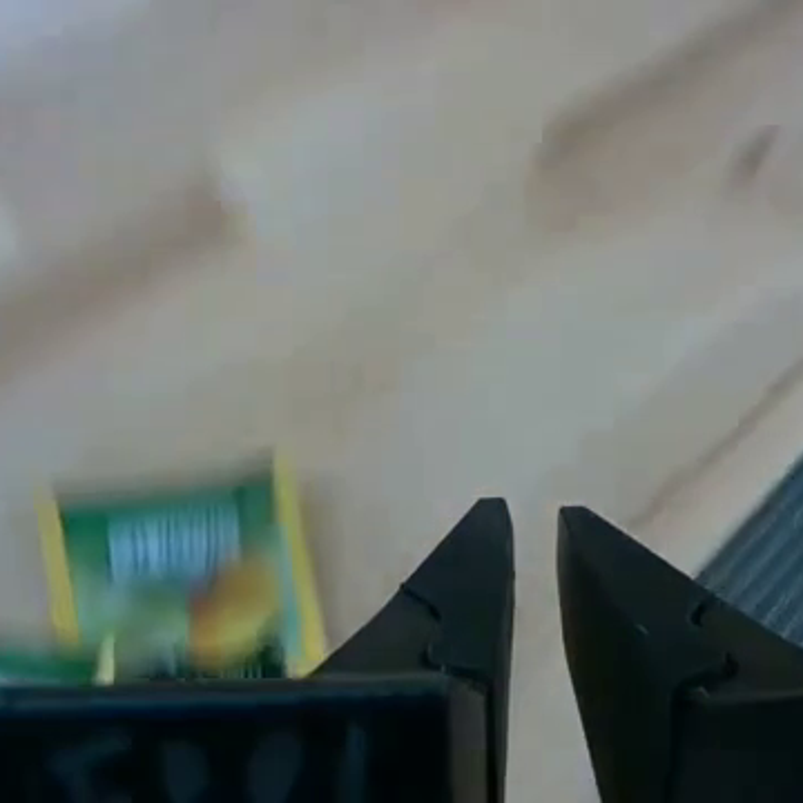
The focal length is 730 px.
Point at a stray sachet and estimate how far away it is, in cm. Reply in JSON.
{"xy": [175, 556], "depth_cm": 19.6}
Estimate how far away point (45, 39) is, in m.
0.219
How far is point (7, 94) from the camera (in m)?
0.214
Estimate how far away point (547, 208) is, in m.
0.243
